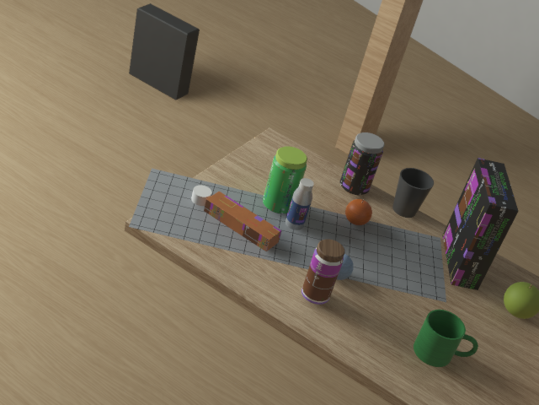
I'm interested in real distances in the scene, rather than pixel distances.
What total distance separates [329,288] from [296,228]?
0.23m

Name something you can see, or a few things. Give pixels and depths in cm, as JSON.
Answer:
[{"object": "box", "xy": [479, 224], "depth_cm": 170.5}]

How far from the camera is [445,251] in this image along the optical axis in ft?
6.20

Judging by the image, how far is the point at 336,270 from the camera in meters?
1.61

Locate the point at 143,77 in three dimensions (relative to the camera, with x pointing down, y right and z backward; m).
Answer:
(-0.518, -0.521, -3.391)

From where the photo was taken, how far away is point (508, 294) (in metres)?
1.75

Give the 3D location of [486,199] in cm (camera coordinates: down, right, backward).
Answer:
(-0.6, 44.9, -169.5)

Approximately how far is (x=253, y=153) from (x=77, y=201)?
0.92 metres

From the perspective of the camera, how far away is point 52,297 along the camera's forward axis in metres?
2.38

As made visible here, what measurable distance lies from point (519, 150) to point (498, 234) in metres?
2.05

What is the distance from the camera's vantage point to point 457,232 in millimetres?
1834

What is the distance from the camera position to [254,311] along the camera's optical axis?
1.64 meters

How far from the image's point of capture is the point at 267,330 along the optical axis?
2.46 m

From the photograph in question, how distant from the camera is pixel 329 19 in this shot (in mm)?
4291

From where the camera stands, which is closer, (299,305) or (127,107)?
(299,305)

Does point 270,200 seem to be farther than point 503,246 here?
No

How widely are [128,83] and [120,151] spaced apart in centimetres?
48.7

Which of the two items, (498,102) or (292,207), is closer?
(292,207)
